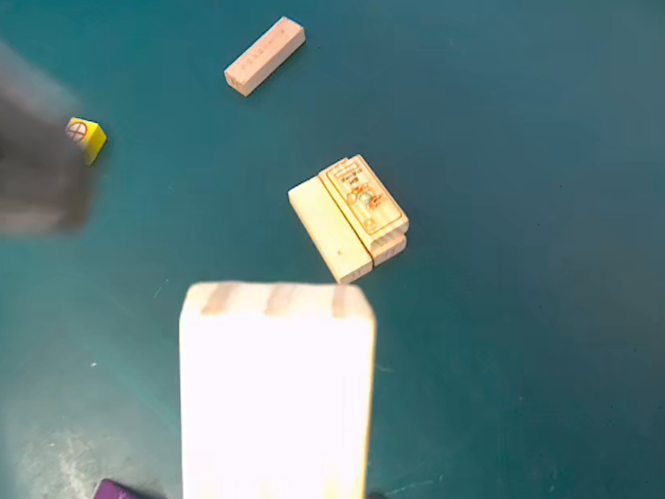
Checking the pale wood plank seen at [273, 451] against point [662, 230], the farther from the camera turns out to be point [662, 230].
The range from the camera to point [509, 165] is forty-one centimetres.
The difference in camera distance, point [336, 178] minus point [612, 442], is five centimetres.
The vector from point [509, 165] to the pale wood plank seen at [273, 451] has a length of thirty-six centimetres.
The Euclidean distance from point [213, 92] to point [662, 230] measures thirty-four centimetres.
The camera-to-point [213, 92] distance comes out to forty-six centimetres.
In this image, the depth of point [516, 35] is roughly forty-six centimetres.
